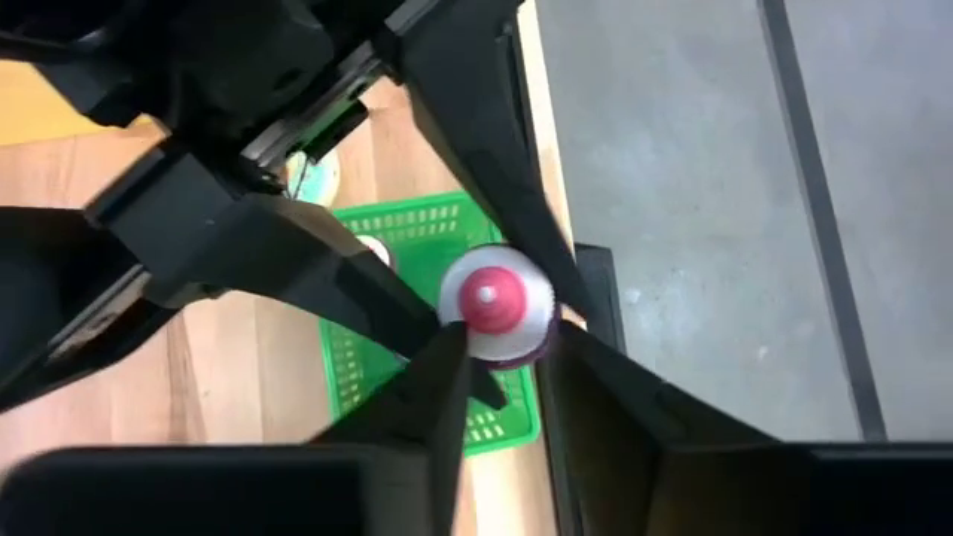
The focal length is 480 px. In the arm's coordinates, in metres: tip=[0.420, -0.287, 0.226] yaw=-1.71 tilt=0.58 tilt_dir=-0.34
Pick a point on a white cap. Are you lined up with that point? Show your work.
White cap: pixel (521, 341)
Spot straight below the gripper: (520, 344)
Offset right in the picture ≈ -0.001 m
Offset up in the picture ≈ 0.001 m
Picture right, in the arm's axes = (cos(yaw), sin(yaw)) = (cos(-1.71), sin(-1.71)) = (-0.139, -0.990)
Picture up, in the arm's axes = (-sin(yaw), cos(yaw)) = (0.990, -0.139)
Move = offset right · picture right + offset up · picture up = -0.001 · (-0.139, -0.990) + 0.001 · (0.990, -0.139) = (0.001, 0.001) m
New position = tip + move = (0.420, -0.287) + (0.001, 0.001) = (0.421, -0.286) m
Length of the move = √(0.001² + 0.001²) = 0.001 m
Lined up (within 0.02 m)? 0.001 < 0.02, so yes
